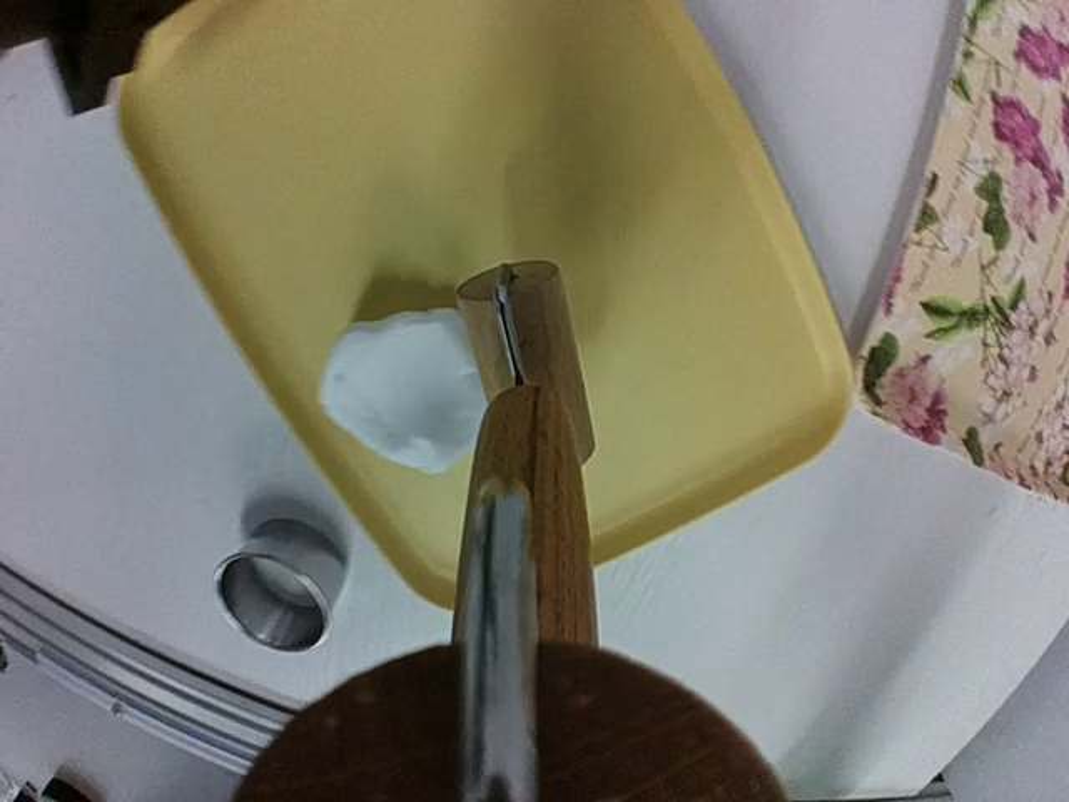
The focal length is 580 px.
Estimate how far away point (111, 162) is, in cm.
21.0
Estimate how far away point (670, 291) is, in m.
0.219
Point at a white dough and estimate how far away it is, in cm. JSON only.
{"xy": [403, 388], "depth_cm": 21.8}
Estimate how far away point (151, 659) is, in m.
0.311
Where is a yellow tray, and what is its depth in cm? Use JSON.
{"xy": [343, 157], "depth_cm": 20.7}
